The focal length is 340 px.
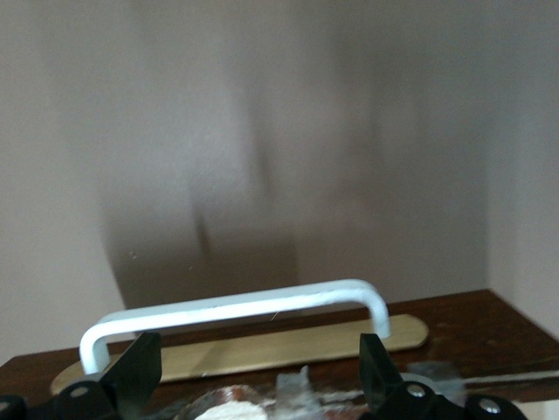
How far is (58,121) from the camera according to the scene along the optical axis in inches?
11.39

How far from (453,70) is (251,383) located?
0.28 metres

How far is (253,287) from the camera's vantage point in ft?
1.08

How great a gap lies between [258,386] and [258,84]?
0.732ft

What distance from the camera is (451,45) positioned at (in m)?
0.27

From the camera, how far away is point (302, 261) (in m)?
0.32

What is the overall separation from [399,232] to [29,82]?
346mm

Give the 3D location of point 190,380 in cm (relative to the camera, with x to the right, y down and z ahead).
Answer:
(-4.8, 8.7, 17.6)

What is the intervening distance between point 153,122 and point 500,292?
363mm

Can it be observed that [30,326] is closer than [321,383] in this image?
No

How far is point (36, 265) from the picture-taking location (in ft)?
1.07

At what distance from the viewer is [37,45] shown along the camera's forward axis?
0.27 metres

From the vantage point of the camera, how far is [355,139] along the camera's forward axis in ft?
0.95

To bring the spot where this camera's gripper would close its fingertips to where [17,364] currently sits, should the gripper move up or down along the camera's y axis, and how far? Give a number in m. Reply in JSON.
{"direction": "down", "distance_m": 0.035}

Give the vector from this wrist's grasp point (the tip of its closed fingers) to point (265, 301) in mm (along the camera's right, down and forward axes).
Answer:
(2, -17, 10)

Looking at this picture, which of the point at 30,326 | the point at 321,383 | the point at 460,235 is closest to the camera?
the point at 321,383

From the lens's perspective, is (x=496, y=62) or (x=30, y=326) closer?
(x=496, y=62)

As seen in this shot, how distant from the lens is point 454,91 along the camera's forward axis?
0.28 m

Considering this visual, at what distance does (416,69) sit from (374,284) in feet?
0.64

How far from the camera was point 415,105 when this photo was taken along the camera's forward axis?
28.3 cm

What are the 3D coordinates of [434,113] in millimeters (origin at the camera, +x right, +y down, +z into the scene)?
(129, -85, 285)

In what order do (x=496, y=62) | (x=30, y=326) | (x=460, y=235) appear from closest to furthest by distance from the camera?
(x=496, y=62)
(x=460, y=235)
(x=30, y=326)

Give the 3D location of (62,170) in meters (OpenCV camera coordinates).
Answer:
(-0.197, -0.039, 0.301)

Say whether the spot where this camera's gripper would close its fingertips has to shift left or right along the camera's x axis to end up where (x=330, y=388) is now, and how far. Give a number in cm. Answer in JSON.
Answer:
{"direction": "right", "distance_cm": 3.3}

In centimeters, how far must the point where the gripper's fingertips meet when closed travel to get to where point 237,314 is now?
2.0

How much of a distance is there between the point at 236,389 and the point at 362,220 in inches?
7.61
